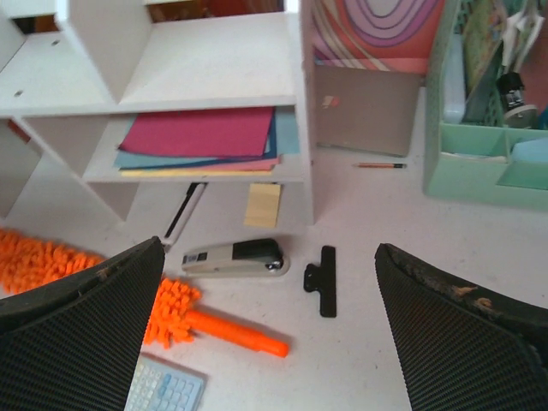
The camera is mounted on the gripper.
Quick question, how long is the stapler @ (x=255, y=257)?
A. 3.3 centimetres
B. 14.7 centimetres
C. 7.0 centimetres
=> B.
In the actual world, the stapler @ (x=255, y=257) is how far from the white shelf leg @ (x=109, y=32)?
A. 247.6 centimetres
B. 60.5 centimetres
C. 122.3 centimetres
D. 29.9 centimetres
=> D.
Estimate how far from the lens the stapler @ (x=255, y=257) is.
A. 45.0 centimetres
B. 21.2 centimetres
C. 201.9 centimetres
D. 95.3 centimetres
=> A.
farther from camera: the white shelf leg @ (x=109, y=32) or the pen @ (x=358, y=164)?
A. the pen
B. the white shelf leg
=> A.
